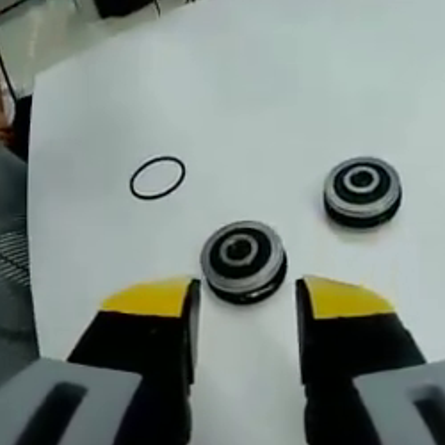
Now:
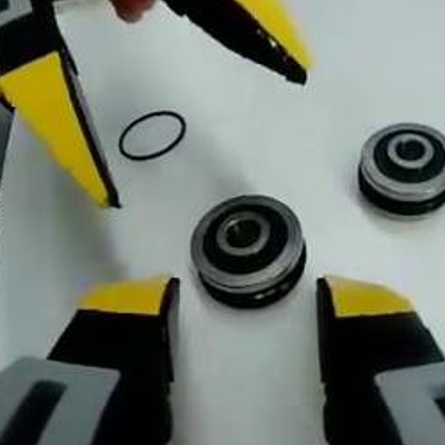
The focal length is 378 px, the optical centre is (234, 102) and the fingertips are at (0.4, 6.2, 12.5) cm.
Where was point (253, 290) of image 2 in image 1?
[248, 290]
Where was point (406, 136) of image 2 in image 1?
[359, 168]
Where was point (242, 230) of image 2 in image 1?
[238, 247]
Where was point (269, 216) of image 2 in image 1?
[257, 236]
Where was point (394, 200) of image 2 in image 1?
[350, 217]
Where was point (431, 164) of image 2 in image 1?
[378, 189]
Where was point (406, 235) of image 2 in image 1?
[362, 245]
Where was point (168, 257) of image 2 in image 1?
[181, 273]
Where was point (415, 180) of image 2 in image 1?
[365, 202]
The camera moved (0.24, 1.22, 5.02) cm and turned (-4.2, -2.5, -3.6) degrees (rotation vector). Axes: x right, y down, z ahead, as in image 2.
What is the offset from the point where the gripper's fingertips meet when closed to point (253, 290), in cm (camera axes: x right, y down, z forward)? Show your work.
In image 1: (248, 290)
Lens distortion: too large to triangulate
Depth ≈ 11.5 cm
Right of the camera ≈ 0.6 cm
Down from the camera ≈ 6.3 cm
From the fingertips = (right, down, depth) − fingertips = (0.6, 6.3, 11.5) − (0.4, 6.2, 12.5) = (0.2, 0.1, -1.0) cm
Between the fingers? yes
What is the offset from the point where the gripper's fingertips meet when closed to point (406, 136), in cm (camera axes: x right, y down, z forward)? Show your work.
In image 1: (359, 168)
Lens distortion: too large to triangulate
Depth ≈ 14.7 cm
Right of the camera ≈ 7.2 cm
Down from the camera ≈ 1.4 cm
From the fingertips = (right, down, depth) − fingertips = (7.2, 1.4, 14.7) − (0.4, 6.2, 12.5) = (6.8, -4.8, 2.2) cm
Between the fingers? no
